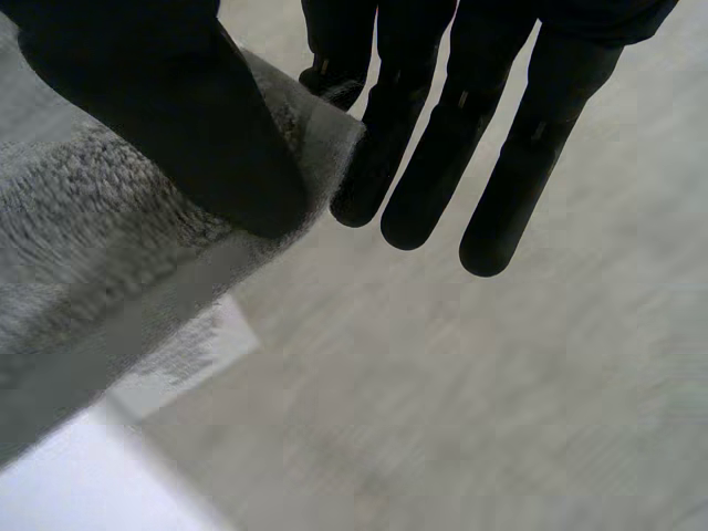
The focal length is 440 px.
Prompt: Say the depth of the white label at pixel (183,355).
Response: About 56.4 centimeters

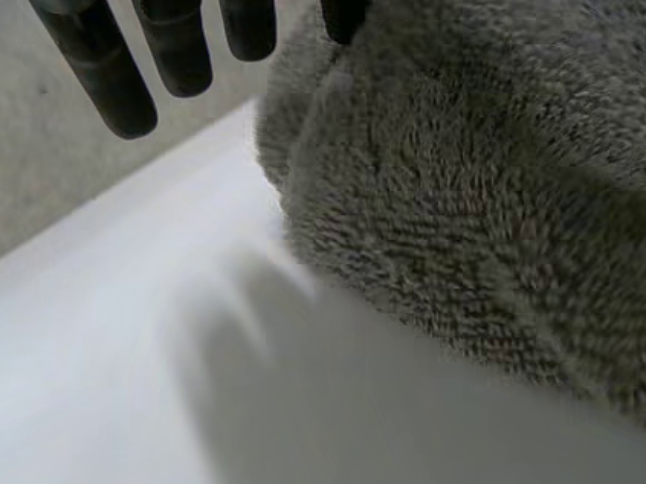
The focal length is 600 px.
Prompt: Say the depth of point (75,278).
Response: About 36.1 centimeters

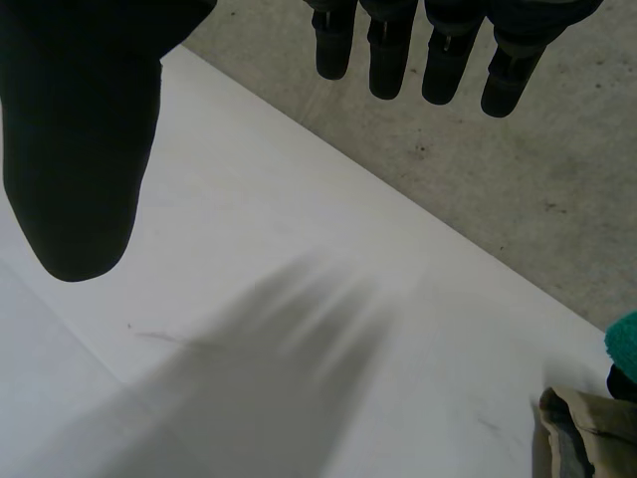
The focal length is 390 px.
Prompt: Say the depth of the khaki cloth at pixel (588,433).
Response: About 24.1 centimeters

